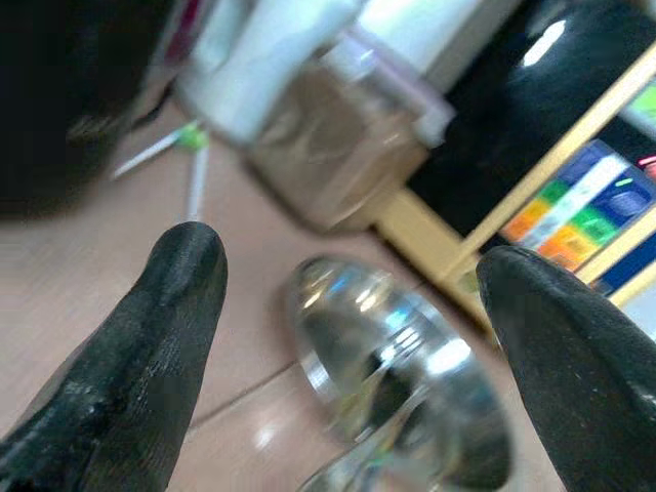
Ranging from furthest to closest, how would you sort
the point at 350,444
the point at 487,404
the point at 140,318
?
the point at 487,404
the point at 350,444
the point at 140,318

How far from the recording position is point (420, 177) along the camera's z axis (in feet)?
1.313

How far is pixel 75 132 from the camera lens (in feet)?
0.546

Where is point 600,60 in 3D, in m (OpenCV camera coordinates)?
(0.220, -0.149, 0.330)

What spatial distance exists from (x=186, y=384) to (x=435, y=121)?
1.038 ft

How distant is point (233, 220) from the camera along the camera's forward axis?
29.2cm

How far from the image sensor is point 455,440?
9.39 inches

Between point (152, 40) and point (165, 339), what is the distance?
0.525 feet

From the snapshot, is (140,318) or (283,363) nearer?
(140,318)

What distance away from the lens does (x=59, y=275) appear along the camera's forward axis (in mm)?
174

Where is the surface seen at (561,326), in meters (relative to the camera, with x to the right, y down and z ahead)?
(0.040, 0.014, 0.071)

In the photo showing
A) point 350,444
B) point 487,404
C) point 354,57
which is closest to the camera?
point 350,444

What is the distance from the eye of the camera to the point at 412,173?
1.270ft

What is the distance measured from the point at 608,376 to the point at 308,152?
0.294m

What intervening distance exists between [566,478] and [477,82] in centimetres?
36.7

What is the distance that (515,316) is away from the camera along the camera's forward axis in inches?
3.35

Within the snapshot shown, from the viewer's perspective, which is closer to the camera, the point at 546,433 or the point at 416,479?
the point at 546,433

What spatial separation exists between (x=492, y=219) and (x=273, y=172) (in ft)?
0.663

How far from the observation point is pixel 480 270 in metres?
0.102

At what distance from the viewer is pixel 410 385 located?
10.28 inches

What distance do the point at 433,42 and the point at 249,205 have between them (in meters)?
0.190

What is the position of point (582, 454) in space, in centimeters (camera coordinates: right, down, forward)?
(4.2, 3.4, 6.7)
